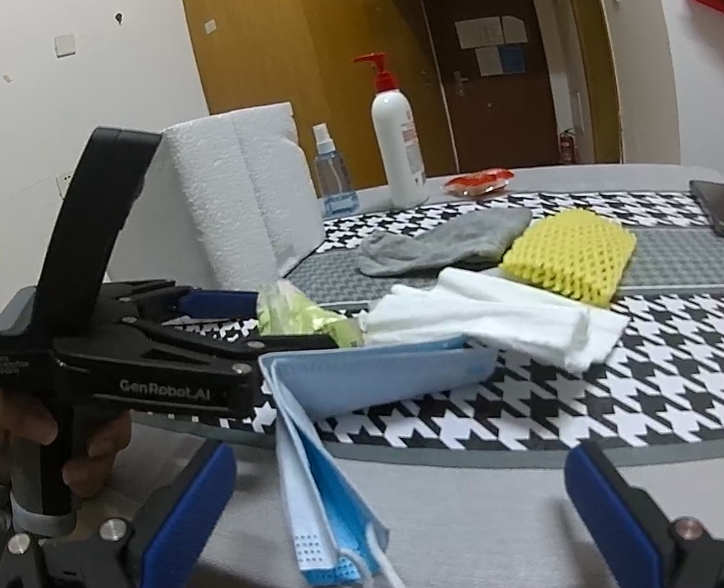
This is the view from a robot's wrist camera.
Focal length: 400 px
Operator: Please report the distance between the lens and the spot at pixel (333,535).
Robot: 0.10 meters.
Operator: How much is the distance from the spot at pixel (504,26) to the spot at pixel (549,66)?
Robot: 0.57 meters.
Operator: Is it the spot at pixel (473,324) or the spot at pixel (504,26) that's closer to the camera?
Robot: The spot at pixel (473,324).
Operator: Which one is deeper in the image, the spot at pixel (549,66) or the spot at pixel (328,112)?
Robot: The spot at pixel (549,66).
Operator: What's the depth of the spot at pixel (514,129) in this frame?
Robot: 3.43 meters.
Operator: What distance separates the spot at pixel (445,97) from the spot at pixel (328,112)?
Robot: 2.56 meters.
